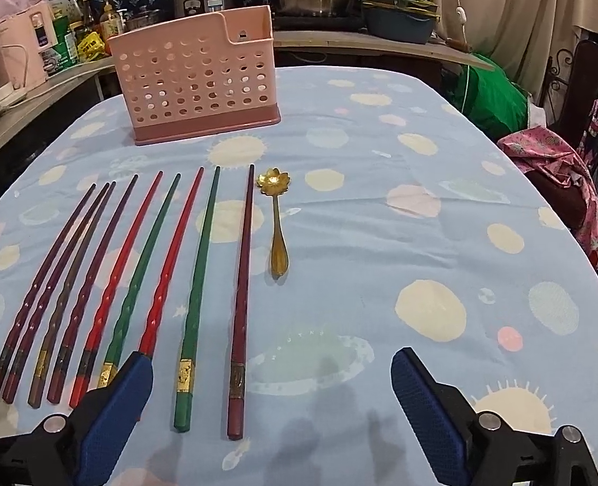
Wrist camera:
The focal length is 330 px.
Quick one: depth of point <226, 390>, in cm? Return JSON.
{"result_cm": 15.6}

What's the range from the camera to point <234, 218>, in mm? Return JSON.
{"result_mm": 255}

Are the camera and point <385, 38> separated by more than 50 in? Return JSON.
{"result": false}

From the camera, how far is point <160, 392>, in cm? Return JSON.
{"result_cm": 15.3}

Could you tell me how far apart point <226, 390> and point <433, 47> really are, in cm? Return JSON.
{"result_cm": 104.6}

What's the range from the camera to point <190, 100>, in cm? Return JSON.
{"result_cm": 34.0}

